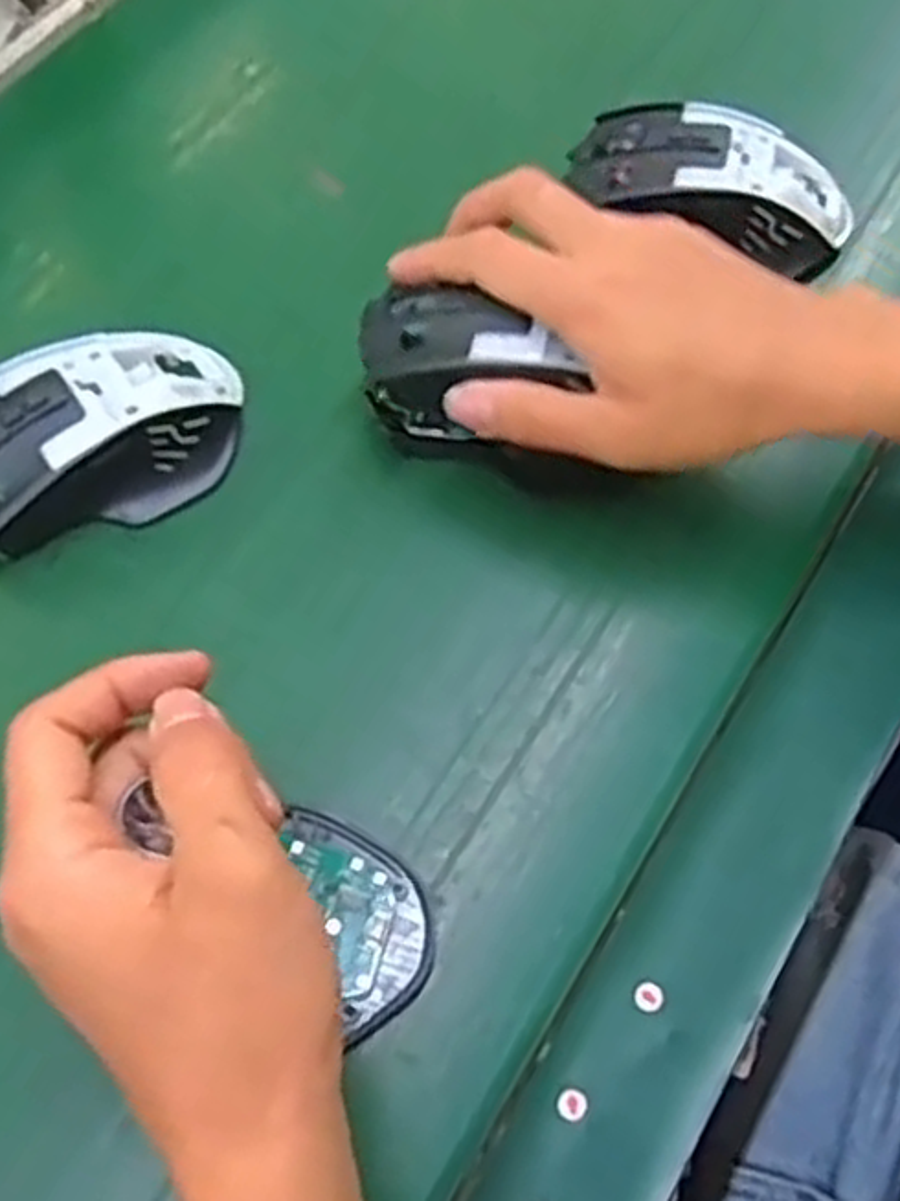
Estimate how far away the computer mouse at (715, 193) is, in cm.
51.2
